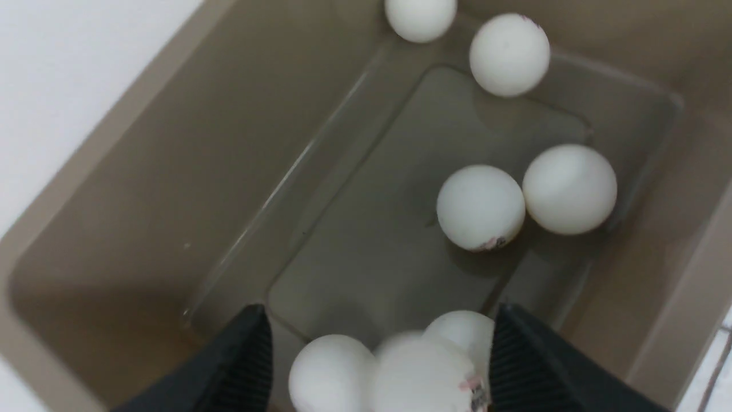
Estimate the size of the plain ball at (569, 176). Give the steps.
Real span ≈ 4.4 cm
Edge pixels: (569, 144), (569, 234)
Apparent span = 234 - 144 = 90 px
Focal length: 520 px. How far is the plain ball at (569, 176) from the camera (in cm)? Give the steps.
Depth = focal length * real span / apparent span = 520 * 4.4 / 90 = 25.4 cm
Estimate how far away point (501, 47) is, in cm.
27.3
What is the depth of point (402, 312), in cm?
26.5
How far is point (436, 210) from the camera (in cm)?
28.4
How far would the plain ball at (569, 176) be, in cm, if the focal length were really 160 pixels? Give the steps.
Depth = focal length * real span / apparent span = 160 * 4.4 / 90 = 7.8 cm
